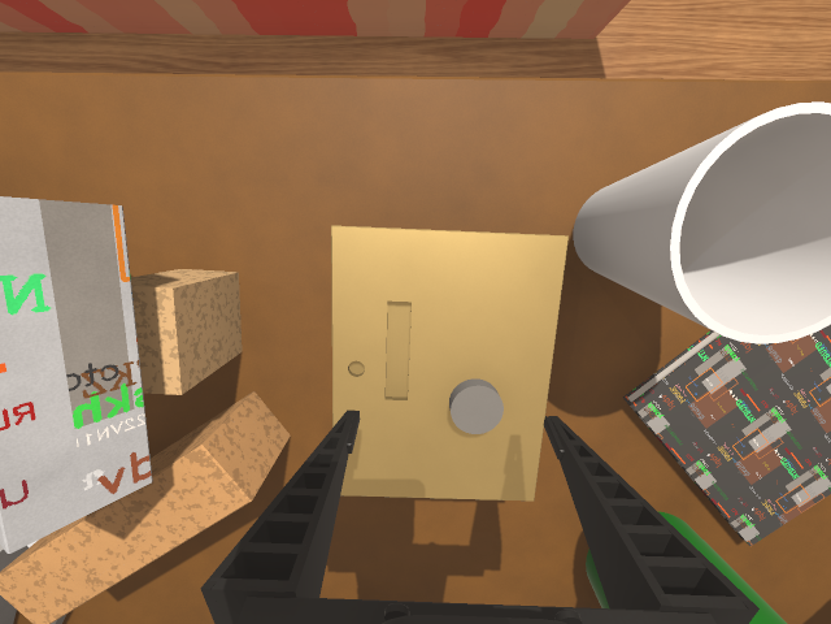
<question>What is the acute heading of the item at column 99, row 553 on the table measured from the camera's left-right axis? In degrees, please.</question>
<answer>33 deg</answer>
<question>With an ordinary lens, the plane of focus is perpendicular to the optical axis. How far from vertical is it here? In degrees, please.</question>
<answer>77 deg</answer>
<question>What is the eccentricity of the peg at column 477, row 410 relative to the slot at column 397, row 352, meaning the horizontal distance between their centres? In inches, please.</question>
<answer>1.8 in</answer>
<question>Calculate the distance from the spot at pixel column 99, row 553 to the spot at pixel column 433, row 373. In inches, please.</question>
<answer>7.5 in</answer>
